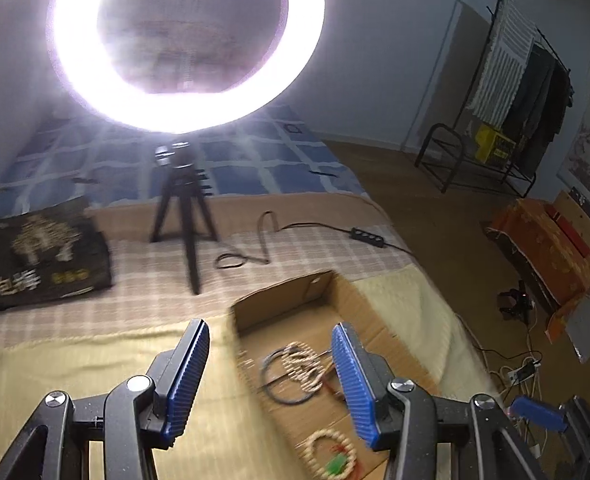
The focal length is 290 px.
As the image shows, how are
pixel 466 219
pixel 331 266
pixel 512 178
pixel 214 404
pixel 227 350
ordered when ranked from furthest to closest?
1. pixel 512 178
2. pixel 466 219
3. pixel 331 266
4. pixel 227 350
5. pixel 214 404

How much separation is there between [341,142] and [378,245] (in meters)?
1.510

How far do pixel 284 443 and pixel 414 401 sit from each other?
0.268m

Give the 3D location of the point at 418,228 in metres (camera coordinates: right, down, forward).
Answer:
(0.606, -0.062, 1.349)

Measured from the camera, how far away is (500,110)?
156.4cm

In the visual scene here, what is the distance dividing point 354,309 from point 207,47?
0.356 m

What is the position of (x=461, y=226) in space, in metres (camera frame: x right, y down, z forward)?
(0.952, -0.085, 1.488)

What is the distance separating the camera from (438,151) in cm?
218.6

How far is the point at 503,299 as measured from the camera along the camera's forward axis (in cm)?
110.4

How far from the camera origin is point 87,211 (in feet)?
0.907

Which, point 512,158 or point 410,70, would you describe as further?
point 512,158

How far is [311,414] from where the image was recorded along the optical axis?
0.295 m

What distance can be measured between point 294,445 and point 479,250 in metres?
1.516

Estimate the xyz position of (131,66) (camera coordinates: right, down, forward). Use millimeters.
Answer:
(-151, -169, 214)

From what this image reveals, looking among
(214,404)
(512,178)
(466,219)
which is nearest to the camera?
(214,404)

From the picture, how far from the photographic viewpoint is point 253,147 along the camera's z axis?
2.644ft

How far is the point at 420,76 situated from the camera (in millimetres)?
1703

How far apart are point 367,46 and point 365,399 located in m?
1.917

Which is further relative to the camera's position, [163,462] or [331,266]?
[331,266]

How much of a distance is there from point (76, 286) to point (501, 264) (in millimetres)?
1758

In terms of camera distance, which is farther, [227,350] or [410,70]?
[410,70]

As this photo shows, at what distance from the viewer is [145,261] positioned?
404 mm

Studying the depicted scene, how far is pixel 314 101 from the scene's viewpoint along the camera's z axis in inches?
65.87
